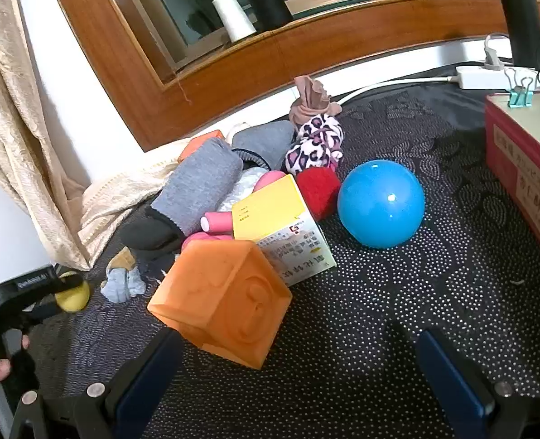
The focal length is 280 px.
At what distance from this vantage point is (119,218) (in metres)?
0.45

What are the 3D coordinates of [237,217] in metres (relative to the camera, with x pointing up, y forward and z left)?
(0.002, 0.170, 0.020)

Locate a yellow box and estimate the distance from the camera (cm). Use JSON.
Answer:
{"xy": [277, 220], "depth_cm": 15.2}

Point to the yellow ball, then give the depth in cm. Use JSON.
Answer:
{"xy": [75, 294], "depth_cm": 29.1}

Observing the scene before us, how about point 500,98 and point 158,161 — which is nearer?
point 500,98

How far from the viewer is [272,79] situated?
47.1 centimetres

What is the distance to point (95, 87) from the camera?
451 millimetres

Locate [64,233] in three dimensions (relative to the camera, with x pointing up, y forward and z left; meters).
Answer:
(-0.012, 0.362, 0.336)

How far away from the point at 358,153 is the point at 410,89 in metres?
0.21

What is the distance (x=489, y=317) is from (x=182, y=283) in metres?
0.16

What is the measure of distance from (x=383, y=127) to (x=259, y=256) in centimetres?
24.6

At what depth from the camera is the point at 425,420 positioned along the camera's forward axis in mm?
81

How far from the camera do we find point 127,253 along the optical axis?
252 mm

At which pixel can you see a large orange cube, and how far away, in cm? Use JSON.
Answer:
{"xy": [222, 298], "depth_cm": 12.4}

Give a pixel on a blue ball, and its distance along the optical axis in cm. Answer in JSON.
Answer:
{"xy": [380, 209], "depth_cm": 13.8}

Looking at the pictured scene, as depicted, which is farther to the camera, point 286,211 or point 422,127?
point 422,127

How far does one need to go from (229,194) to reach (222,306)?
12.2 centimetres

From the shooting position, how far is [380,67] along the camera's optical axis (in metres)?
0.45

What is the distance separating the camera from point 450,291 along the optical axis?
0.12 metres

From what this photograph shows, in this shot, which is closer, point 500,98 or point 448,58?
point 500,98

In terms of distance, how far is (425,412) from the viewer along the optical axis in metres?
0.08
